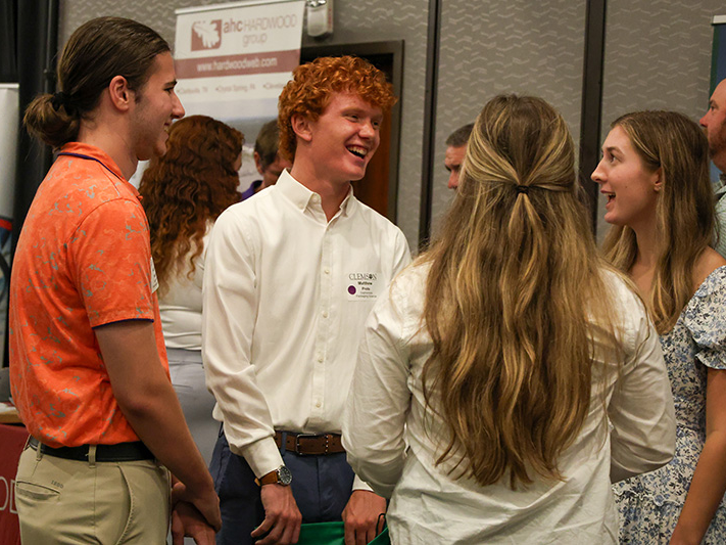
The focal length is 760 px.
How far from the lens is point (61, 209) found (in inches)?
52.2

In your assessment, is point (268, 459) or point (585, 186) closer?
point (268, 459)

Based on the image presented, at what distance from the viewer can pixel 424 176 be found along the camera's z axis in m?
4.52

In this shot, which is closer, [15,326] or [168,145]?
[15,326]

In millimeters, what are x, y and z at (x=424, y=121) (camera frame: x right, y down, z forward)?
(362, -894, 4523)

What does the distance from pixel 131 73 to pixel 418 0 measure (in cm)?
357

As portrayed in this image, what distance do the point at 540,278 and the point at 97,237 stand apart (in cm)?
74

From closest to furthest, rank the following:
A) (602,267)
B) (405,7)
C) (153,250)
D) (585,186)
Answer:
(602,267), (153,250), (585,186), (405,7)

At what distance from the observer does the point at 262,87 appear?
4.41 m

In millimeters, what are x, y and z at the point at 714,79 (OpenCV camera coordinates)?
(1661, -912, 3628)

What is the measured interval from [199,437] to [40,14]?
441cm

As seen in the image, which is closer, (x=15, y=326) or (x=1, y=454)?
(x=15, y=326)

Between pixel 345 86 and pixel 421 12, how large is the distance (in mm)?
2952

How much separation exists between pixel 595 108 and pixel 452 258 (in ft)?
9.23

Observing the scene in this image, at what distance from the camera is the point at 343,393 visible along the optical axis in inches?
72.3

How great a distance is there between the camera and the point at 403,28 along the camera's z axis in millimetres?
4717

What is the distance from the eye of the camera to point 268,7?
173 inches

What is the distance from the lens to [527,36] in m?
4.31

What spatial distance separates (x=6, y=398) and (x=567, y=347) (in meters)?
2.53

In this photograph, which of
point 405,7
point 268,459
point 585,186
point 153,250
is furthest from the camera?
point 405,7

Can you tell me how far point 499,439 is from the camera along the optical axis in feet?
3.90

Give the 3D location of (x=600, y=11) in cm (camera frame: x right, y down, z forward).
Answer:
(117, -128, 378)

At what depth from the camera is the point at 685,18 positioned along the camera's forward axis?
386 cm
